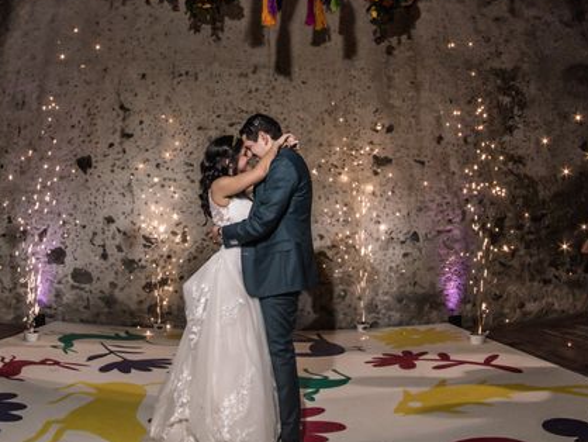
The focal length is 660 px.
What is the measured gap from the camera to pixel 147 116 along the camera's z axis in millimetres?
6013

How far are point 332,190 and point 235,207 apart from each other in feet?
10.1

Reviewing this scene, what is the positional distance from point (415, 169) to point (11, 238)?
12.5 ft

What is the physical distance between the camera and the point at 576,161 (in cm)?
646

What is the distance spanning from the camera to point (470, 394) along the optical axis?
3950 mm

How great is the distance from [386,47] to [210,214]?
3.73 meters

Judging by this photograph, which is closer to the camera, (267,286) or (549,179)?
(267,286)

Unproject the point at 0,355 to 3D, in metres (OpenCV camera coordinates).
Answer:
(-2.09, 0.96, 4.65)

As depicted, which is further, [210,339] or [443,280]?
[443,280]

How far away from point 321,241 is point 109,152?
212 centimetres

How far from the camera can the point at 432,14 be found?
6.34m

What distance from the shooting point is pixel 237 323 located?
2864 mm

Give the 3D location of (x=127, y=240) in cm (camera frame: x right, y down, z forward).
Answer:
(-152, 17, 595)

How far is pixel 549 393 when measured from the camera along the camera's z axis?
3.95 meters

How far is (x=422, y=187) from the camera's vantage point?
614 centimetres

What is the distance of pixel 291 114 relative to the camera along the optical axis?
604 cm

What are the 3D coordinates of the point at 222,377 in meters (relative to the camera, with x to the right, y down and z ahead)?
(-0.30, 0.66, 2.80)

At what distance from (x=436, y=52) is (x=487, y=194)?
1.43m

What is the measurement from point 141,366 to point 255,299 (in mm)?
1926

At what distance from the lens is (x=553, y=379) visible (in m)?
4.26

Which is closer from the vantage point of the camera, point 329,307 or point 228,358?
point 228,358
